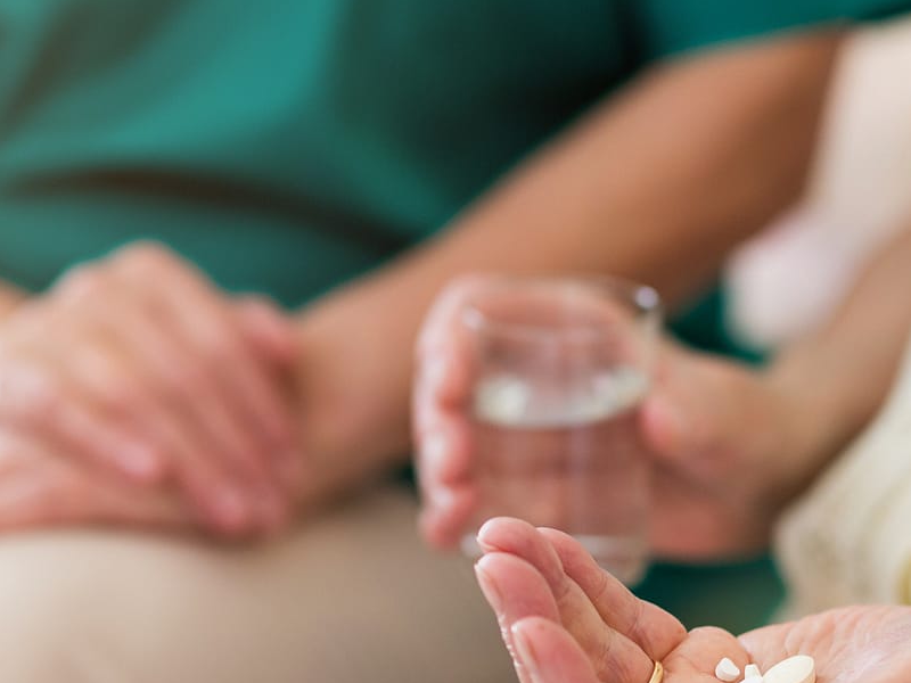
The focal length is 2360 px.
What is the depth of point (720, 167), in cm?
95.3
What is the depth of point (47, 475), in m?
0.866
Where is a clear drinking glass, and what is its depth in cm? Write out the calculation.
Pixel: (567, 411)
Opposite edges: (549, 279), (607, 569)
Size in the image = √((607 - 549)² + (569 - 279)²) = 296 px
Actual size ≈ 9.8 cm
Depth = focal length · actual size / size in the image = 2360 · 9.8 / 296 = 78.1 cm
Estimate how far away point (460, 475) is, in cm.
75.5
